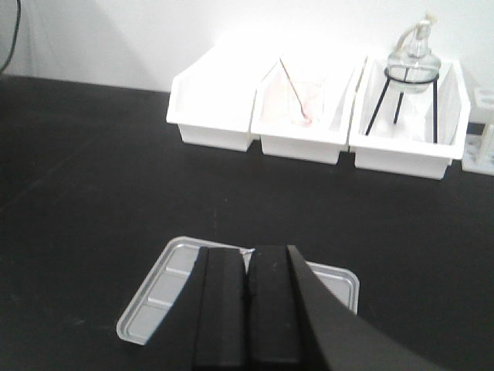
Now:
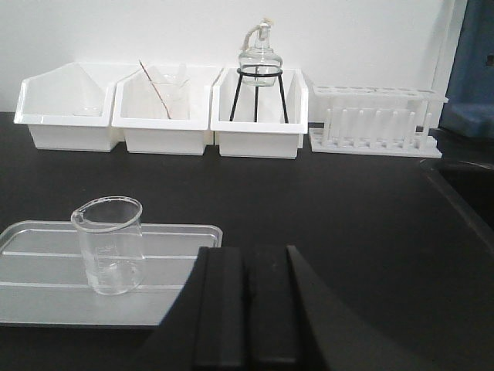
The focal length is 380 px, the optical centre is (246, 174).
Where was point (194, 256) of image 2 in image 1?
hidden
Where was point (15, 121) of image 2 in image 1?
[168, 120]
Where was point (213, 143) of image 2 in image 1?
[348, 150]
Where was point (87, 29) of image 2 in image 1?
[229, 17]
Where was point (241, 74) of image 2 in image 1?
[389, 78]
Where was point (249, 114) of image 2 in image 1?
[390, 109]
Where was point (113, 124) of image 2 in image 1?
[251, 130]
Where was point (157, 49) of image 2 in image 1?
[297, 36]
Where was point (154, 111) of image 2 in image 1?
[289, 107]
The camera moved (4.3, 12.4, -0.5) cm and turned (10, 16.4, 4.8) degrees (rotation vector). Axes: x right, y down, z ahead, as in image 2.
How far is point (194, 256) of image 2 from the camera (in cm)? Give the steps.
Match in image 1: hidden, so can't triangulate
Depth by eye ≈ 40.0 cm
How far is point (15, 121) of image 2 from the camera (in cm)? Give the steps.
Match in image 1: (168, 120)
Lens distortion: small
Corrected for the turn = (168, 120) rotated by (-10, -16.4, -4.8) degrees = (43, 197)
Parallax in y = 197 - 121 = 76 px
Pixels from centre = 197 - 174 = 23 px
Depth = (focal length * move down - pixels from centre * move ahead) / parallax = (380 * 12.4 - 23 * (-0.5)) / 76 = (4712 - (-11.5)) / 76 = 4723.5 / 76 = 62.2 cm
